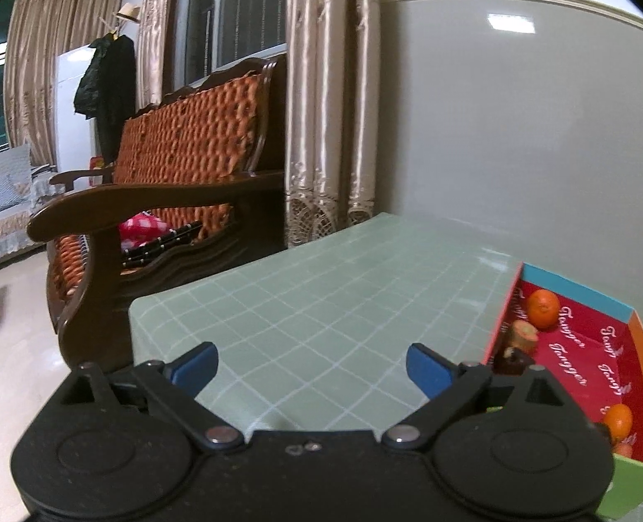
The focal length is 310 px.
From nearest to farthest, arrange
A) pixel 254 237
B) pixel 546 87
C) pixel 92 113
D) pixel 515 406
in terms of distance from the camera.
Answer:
pixel 515 406, pixel 546 87, pixel 254 237, pixel 92 113

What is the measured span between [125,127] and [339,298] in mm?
1977

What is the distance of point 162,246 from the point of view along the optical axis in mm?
684

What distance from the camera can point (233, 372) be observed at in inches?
8.59

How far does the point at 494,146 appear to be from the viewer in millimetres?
502

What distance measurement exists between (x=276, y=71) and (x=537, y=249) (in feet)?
2.319

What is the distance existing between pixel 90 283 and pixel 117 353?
16.5 cm

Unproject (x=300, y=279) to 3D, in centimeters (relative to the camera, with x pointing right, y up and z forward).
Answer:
(-2.5, -2.2, 36.6)

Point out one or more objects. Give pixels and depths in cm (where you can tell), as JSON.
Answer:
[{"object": "brownish fruit", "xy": [524, 335], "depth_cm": 22.9}, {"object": "wooden armchair", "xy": [163, 191], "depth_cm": 51.3}, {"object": "colourful cardboard box", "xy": [582, 356]}]

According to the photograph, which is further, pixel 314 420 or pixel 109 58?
pixel 109 58

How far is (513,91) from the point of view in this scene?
438 millimetres

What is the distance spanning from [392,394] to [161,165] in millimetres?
1206

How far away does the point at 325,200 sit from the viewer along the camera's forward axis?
635 millimetres

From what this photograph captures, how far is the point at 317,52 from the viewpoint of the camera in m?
0.540

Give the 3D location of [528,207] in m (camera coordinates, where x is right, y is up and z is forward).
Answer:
(0.394, 0.105, 0.488)

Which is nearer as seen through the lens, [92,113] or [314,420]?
[314,420]

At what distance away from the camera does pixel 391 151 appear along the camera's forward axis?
66.2cm

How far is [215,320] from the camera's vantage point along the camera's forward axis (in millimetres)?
278
